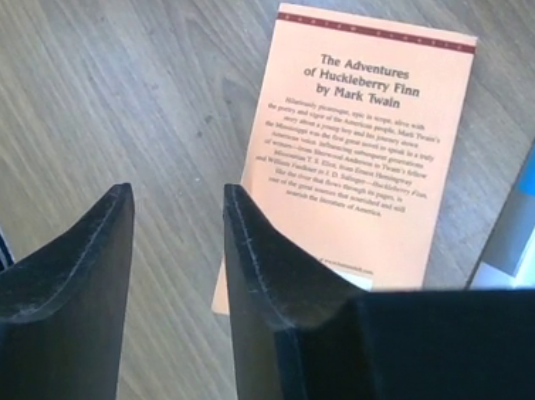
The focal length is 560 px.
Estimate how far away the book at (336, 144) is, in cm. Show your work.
True size ≈ 10.5 cm
Edges: (252, 125), (448, 169)
Size in pixels = √((448 - 252)² + (169 - 125)²) = 201 px
Depth = focal length × true size / size in pixels = 560 × 10.5 / 201 = 29.3 cm
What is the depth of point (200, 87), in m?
0.348
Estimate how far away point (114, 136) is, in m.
0.361
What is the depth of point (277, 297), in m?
0.075
